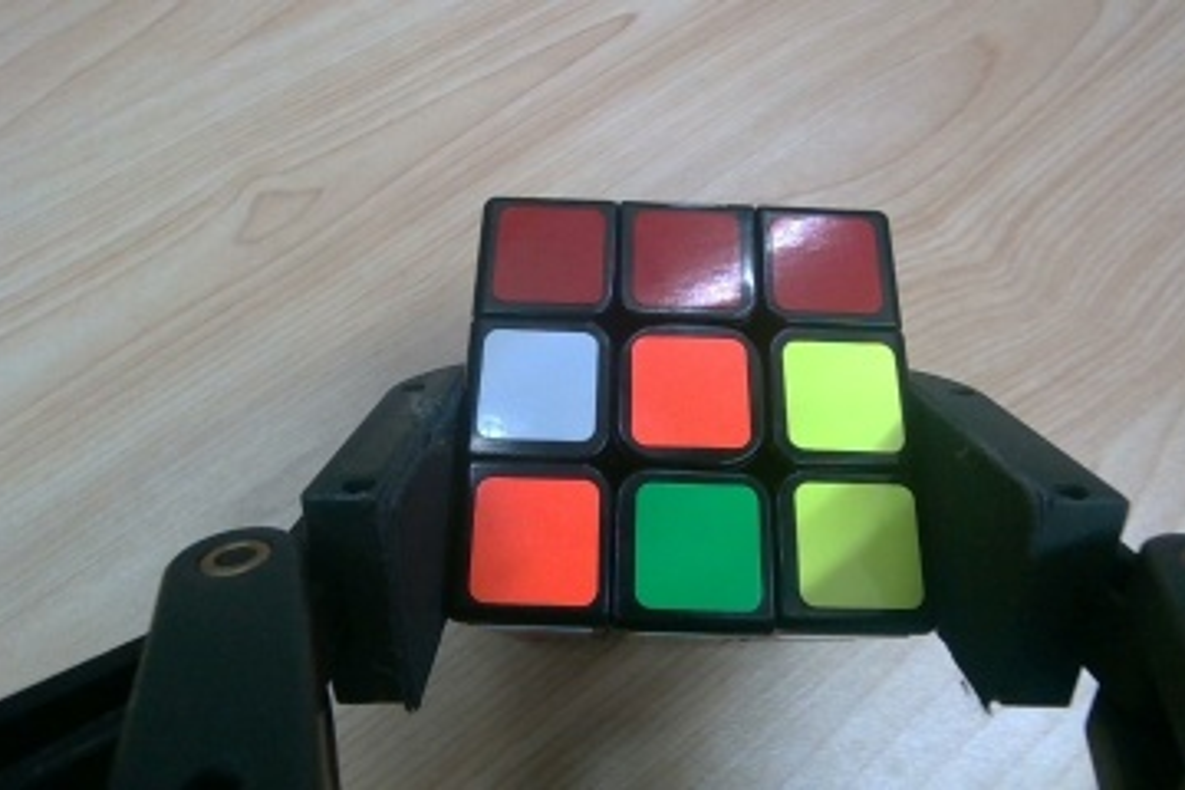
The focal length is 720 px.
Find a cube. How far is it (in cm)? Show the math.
Location: (689, 396)
Edges: (464, 410), (905, 425)
Span in pixels = sqrt((905 - 464)**2 + (425 - 410)**2) = 441 px
Real span ~ 5.8 cm
Distance = focal length * real span / span in pixels = 720 * 5.8 / 441 = 9.5 cm
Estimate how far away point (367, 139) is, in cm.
16.8
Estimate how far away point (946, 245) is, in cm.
16.7
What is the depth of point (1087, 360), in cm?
15.9
